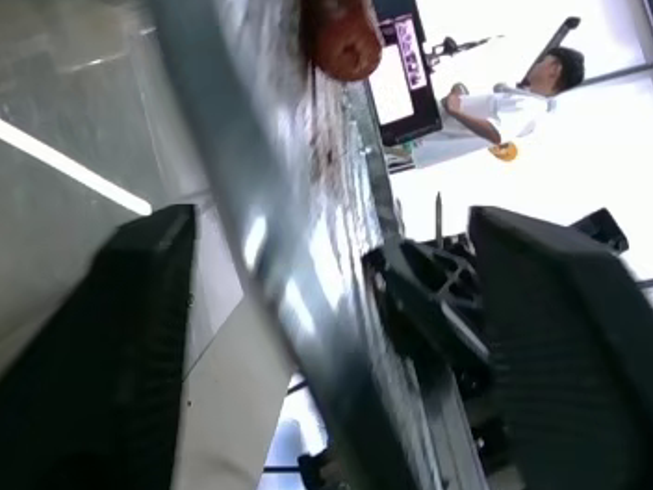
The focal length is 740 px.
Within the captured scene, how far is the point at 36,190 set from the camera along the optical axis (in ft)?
0.72

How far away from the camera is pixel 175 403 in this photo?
0.269 ft

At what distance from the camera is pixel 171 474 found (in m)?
0.08

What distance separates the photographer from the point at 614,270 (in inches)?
3.09
